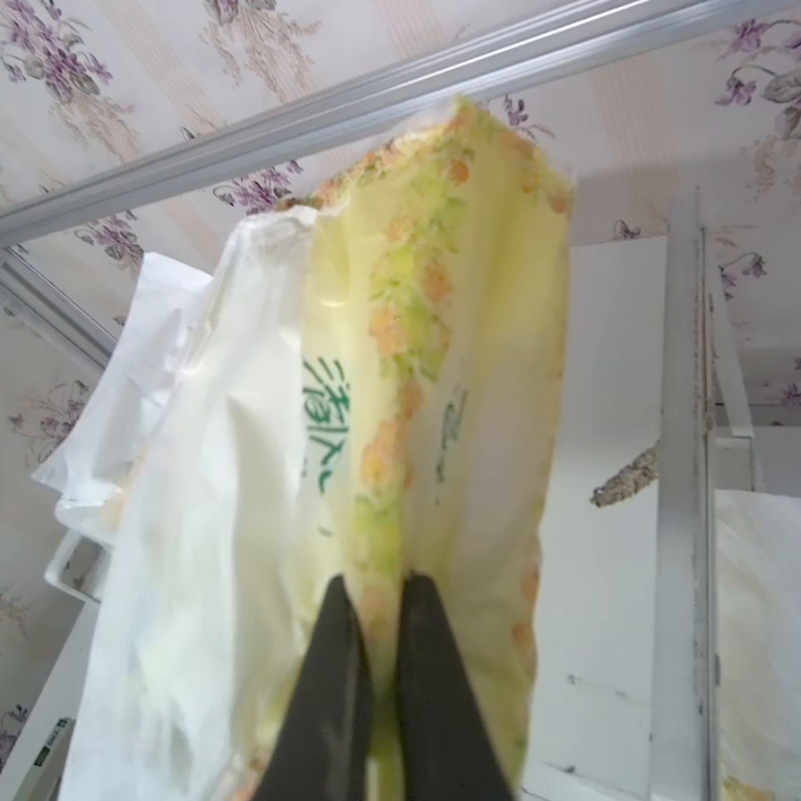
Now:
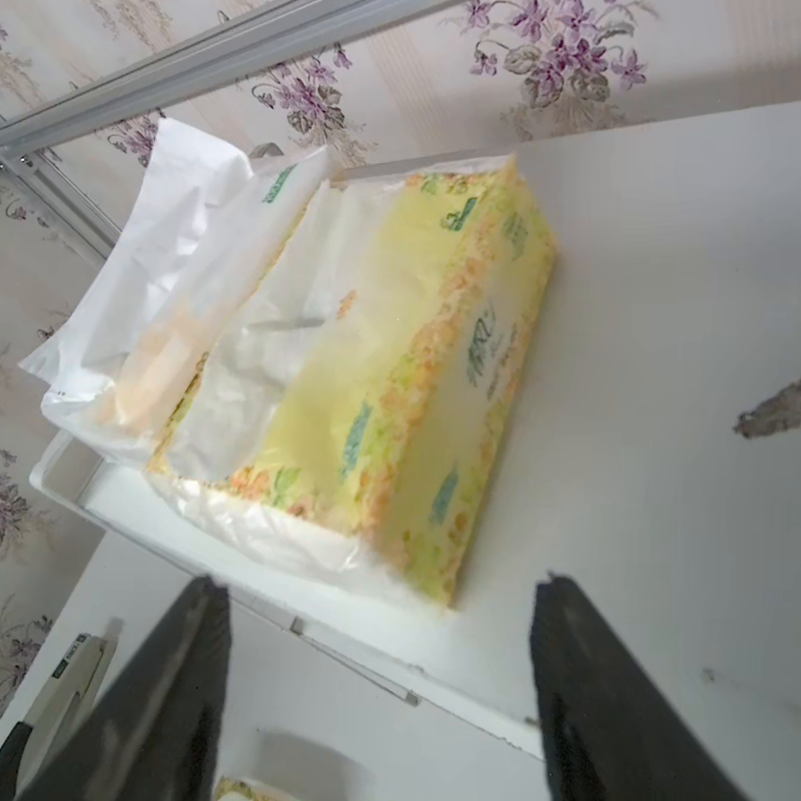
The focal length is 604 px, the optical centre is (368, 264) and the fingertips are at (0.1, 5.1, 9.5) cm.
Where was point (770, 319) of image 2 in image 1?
[615, 416]
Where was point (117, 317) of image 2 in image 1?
[119, 430]
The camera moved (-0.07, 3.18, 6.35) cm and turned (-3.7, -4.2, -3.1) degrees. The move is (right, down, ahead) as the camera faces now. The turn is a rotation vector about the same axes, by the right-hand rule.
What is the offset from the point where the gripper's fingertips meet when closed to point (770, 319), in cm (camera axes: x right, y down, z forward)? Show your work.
In image 1: (615, 416)
Lens distortion: small
Corrected for the turn = (615, 416) rotated by (3.7, 4.2, 3.1) degrees = (656, 394)
Parallax in x = 656 − 770 = -114 px
Pixels from centre = 656 − 368 = 288 px
Depth = (focal length × move right − pixels from centre × move ahead) / parallax = (604 × (-0.07) − 288 × 6.35) / (-114) = (-42.28 − 1828.8) / (-114) = -1871.08 / (-114) = 16.4 cm
Right of the camera = (x − centre x) × depth / focal length = (770 − 368) × 16.4 / 604 = 10.9 cm
Down from the camera = (y − centre y) × depth / focal length = (319 − 264) × 16.4 / 604 = 1.5 cm
From the fingertips = (right, down, depth) − fingertips = (10.9, 1.5, 16.4) − (0.1, 5.1, 9.5) = (10.8, -3.6, 6.9) cm
Between the fingers? no
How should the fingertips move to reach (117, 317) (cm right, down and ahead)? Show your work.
In image 1: (119, 430)
Lens distortion: small, but non-square pixels can throw off triangulation
Estimated depth ≈ 25.6 cm
Right of the camera ≈ -10.7 cm
Down from the camera ≈ 2.1 cm
From the fingertips = (right, down, depth) − fingertips = (-10.7, 2.1, 25.6) − (0.1, 5.1, 9.5) = (-10.8, -3.0, 16.1) cm
Between the fingers? no
